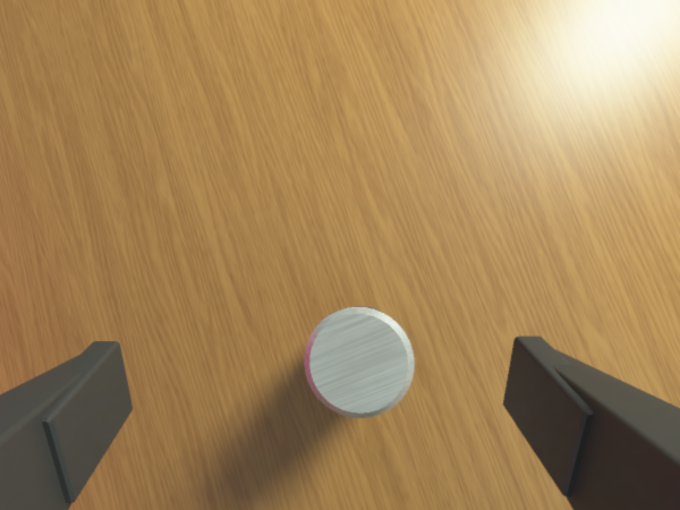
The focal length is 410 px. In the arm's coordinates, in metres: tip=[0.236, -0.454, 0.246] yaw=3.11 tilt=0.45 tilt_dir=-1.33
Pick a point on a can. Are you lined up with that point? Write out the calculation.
Can: pixel (359, 362)
Going straight down, the gripper lands at: (350, 331)
Offset right in the image ≈ 0.006 m
Offset up in the image ≈ -0.018 m
Image right, in the arm's axes = (cos(yaw), sin(yaw)) = (cos(3.11), sin(3.11)) = (-1.000, 0.032)
Image up, in the arm's axes = (-sin(yaw), cos(yaw)) = (-0.032, -1.000)
Move = offset right * image right + offset up * image up = 0.006 * (-1.000, 0.032) + (-0.018) * (-0.032, -1.000) = (-0.005, 0.018) m
Goal = tip + move = (0.236, -0.454) + (-0.005, 0.018) = (0.231, -0.436) m
Length of the move = sqrt((-0.005)^2 + 0.018^2) = 0.019 m
Lined up (within 0.02 m)? 0.019 < 0.02, so yes
